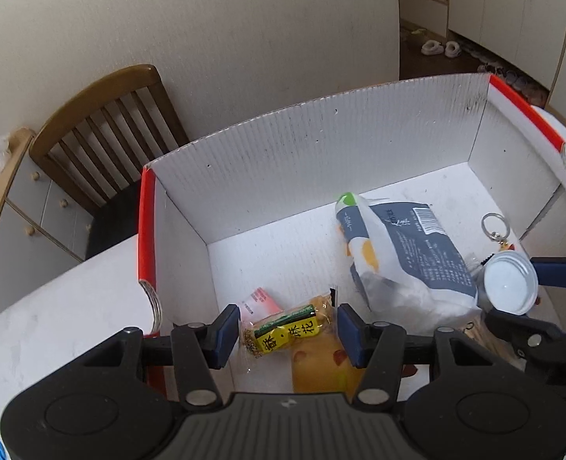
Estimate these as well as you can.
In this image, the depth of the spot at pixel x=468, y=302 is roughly 5.3 inches.
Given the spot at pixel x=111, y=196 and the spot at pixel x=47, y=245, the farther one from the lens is the spot at pixel x=111, y=196.
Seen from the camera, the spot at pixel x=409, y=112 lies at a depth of 7.7 inches.
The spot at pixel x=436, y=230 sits 7.0 inches from the camera.
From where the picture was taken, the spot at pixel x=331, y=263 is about 9.2 inches away.
